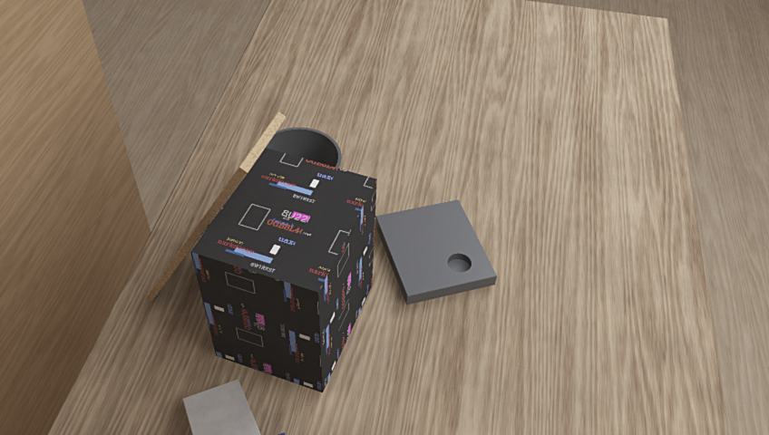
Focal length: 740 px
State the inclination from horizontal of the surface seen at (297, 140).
83 deg
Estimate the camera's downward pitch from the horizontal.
48 deg
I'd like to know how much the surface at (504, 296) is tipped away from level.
0 deg
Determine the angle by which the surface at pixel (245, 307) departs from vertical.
0 deg
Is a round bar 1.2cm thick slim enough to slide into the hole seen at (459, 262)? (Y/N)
Y
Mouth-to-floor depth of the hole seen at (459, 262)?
0.9cm
